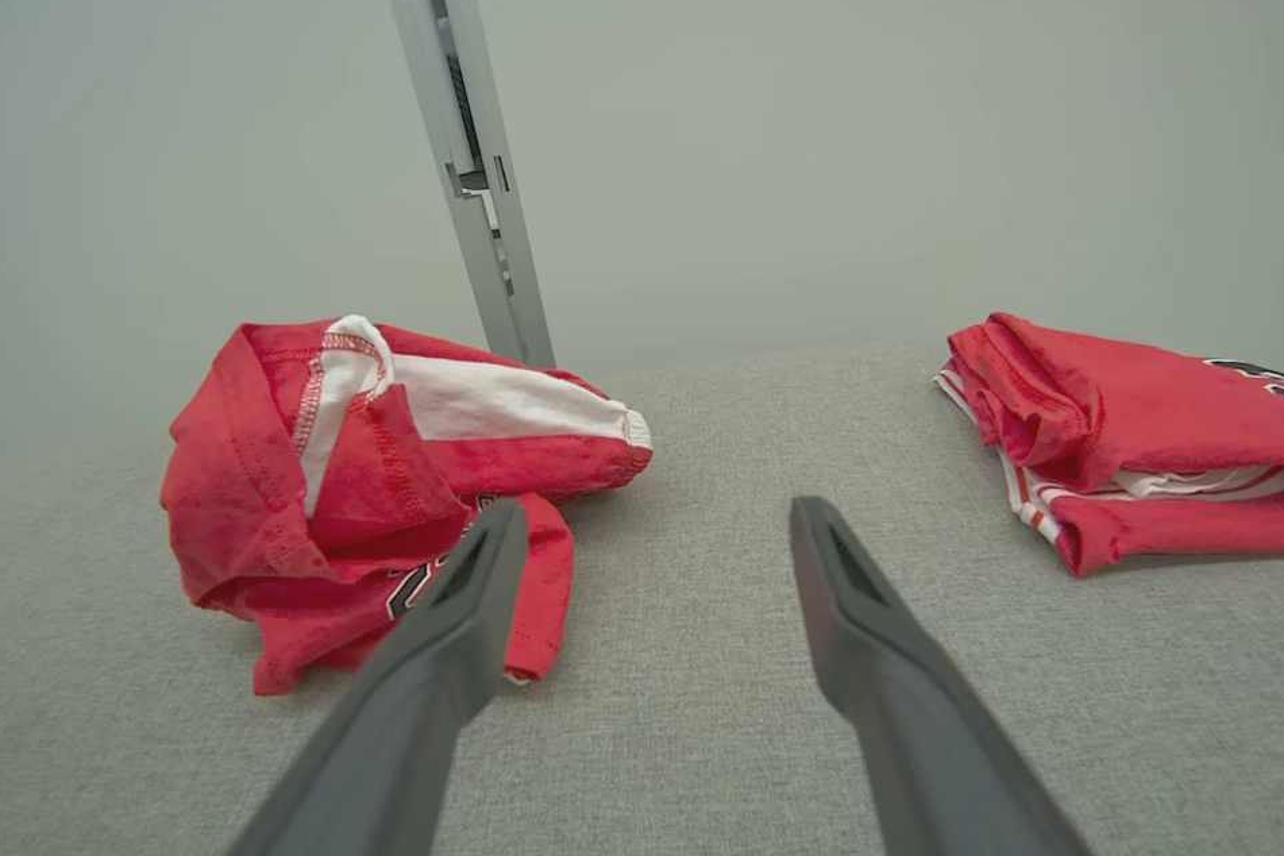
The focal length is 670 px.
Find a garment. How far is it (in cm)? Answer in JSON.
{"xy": [359, 428], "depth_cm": 24.4}
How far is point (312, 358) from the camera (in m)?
0.251
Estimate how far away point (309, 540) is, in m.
0.228
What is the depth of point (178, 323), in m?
0.836
